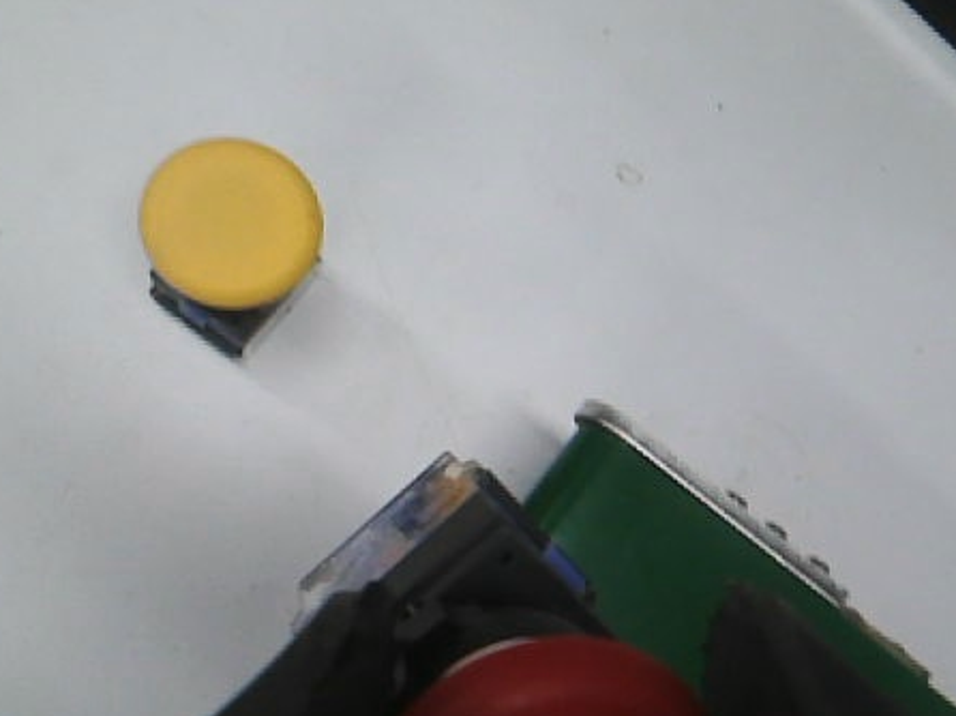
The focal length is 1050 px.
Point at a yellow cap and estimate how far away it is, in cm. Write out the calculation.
Location: (230, 209)
Endpoints: (142, 225), (322, 225)
Size in the image = 322 - 142 = 180 px
True size: about 3.8 cm
Depth = focal length * true size / size in the image = 1050 * 3.8 / 180 = 22.2 cm
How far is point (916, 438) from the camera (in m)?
0.36
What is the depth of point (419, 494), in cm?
15.6
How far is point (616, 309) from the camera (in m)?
0.33
